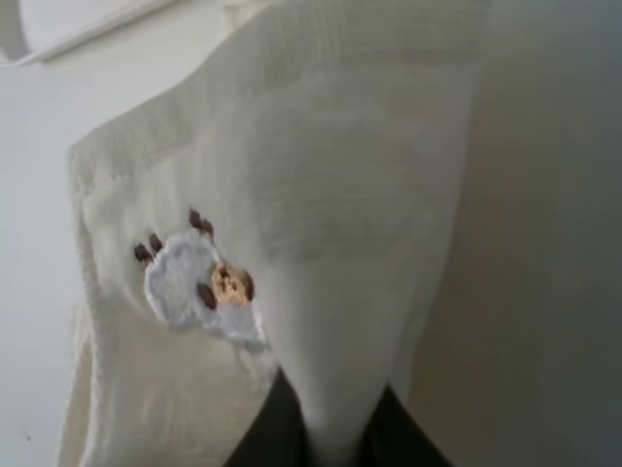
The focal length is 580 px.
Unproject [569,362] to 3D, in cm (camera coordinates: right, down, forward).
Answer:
(5.9, 2.8, 13.4)

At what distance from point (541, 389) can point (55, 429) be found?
0.353 m

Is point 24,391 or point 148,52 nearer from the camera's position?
point 148,52

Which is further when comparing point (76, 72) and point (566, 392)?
point (76, 72)

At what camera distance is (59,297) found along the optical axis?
36.7 centimetres

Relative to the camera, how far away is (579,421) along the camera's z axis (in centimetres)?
13.3

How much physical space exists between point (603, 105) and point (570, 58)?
0.041ft

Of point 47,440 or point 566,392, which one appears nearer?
point 566,392

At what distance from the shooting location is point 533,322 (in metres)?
0.139

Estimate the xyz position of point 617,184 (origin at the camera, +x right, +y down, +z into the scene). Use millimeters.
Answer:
(64, -11, 122)

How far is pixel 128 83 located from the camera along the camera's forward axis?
273mm

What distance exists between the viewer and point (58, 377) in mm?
382

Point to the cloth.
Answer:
[340, 175]

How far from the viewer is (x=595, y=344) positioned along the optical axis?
12.9cm

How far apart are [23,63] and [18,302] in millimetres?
169

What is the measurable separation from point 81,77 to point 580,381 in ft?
0.912

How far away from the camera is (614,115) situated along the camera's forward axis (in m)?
0.120

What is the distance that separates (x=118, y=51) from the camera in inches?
10.90
